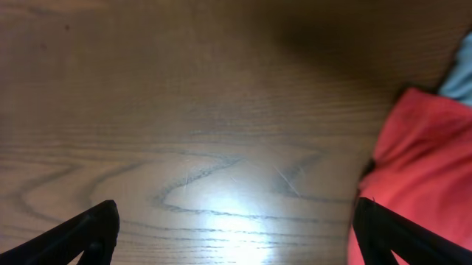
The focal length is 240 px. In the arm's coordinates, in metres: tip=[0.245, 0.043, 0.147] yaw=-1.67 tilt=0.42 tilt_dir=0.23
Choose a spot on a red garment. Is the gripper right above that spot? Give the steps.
Red garment: at (418, 182)
Going straight down, the gripper lands at: (255, 160)
Error right in the picture ≈ 0.143 m
Error up in the picture ≈ -0.013 m
Picture right, in the arm's axes = (cos(yaw), sin(yaw)) = (cos(-1.67), sin(-1.67)) = (-0.099, -0.995)
Picture up, in the arm's axes = (-sin(yaw), cos(yaw)) = (0.995, -0.099)
Move = error right * picture right + error up * picture up = 0.143 * (-0.099, -0.995) + (-0.013) * (0.995, -0.099) = (-0.027, -0.141) m
Target = tip + move = (0.245, 0.043) + (-0.027, -0.141) = (0.218, -0.098) m
Length of the move = sqrt((-0.027)^2 + (-0.141)^2) = 0.144 m
Lined up (within 0.02 m)? 0.144 >= 0.02, so no
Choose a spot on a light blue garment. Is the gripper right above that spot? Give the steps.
Light blue garment: at (456, 88)
Going straight down, the gripper lands at: (255, 160)
Error right in the picture ≈ 0.175 m
Error up in the picture ≈ 0.070 m
Picture right, in the arm's axes = (cos(yaw), sin(yaw)) = (cos(-1.67), sin(-1.67)) = (-0.099, -0.995)
Picture up, in the arm's axes = (-sin(yaw), cos(yaw)) = (0.995, -0.099)
Move = error right * picture right + error up * picture up = 0.175 * (-0.099, -0.995) + 0.070 * (0.995, -0.099) = (0.052, -0.181) m
Target = tip + move = (0.245, 0.043) + (0.052, -0.181) = (0.297, -0.138) m
Length of the move = sqrt(0.052^2 + (-0.181)^2) = 0.188 m
Lined up (within 0.02 m)? 0.188 >= 0.02, so no
